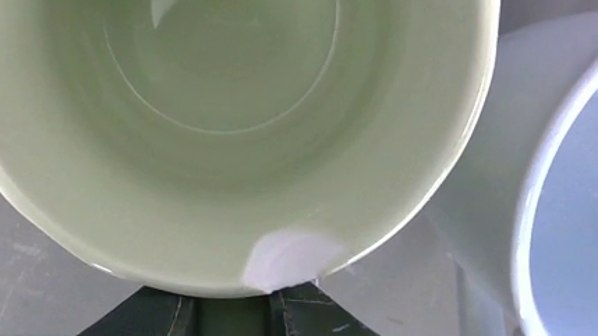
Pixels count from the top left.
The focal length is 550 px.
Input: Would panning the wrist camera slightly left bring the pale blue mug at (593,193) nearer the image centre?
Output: no
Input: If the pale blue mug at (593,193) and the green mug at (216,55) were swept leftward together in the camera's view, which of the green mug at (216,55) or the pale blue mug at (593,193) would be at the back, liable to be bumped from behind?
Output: the pale blue mug
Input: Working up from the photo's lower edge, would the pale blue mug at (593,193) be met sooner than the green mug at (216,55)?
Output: yes
